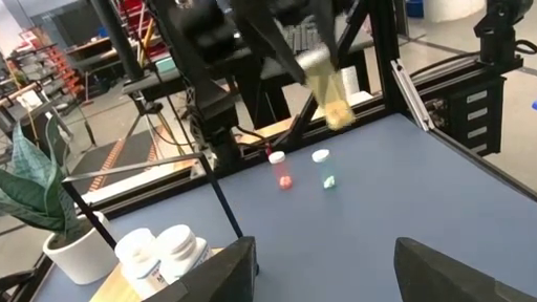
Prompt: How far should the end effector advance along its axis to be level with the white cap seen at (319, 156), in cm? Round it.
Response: 42 centimetres

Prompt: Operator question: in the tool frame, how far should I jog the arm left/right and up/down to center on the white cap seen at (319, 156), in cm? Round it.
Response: 3 centimetres to the right and 7 centimetres down

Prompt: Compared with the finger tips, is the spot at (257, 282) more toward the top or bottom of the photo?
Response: bottom

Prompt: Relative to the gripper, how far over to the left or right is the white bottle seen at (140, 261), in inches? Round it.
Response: 7 inches to the left

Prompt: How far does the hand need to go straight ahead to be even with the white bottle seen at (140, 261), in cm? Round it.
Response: 20 centimetres

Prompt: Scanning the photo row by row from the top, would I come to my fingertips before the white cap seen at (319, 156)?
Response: no

